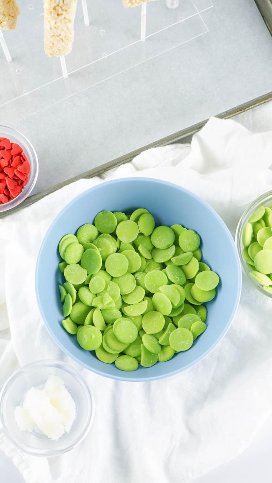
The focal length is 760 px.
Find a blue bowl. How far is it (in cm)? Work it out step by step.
Pixel: (163, 214)
Edges: (35, 272), (238, 260)
Size in the image = √((238 − 35)² + (272 − 260)²) = 203 px
Real size ≈ 16.5 cm
Distance from the camera = focal length × real size ÷ size in the image = 760 × 16.5 ÷ 203 = 61.8 cm
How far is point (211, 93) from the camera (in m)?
0.72
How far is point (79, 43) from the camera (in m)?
0.71
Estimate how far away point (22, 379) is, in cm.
65.5
